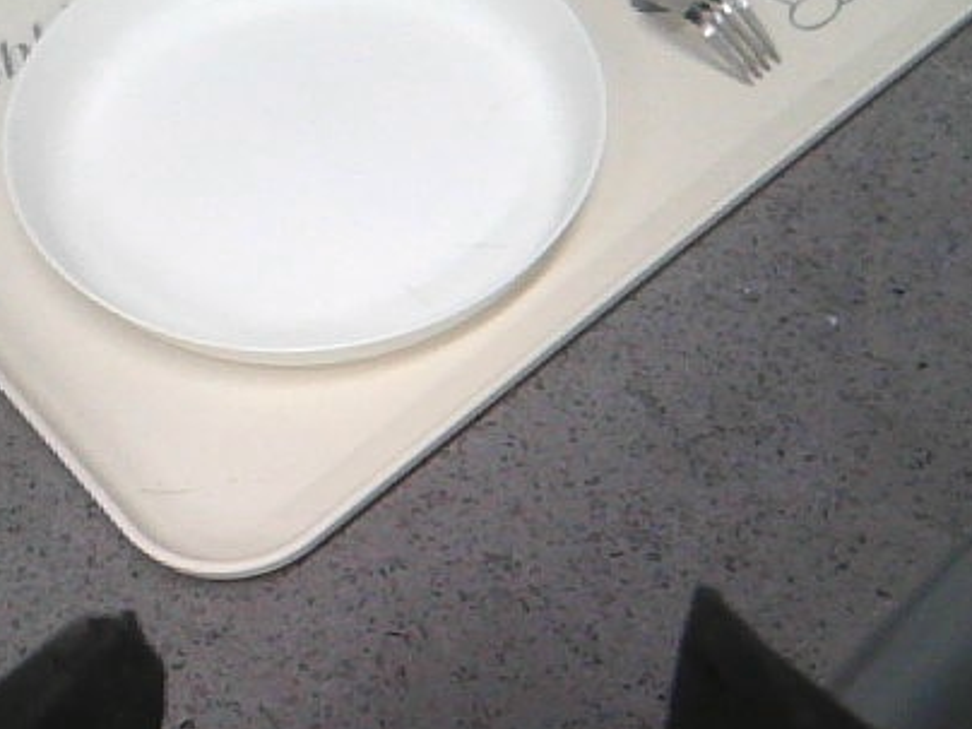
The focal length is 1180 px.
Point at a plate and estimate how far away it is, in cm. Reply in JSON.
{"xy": [306, 131], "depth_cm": 38.1}
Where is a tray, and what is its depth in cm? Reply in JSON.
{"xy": [227, 463], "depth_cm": 32.3}
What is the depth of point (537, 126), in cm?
37.5
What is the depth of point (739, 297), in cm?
34.8
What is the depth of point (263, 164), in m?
0.374
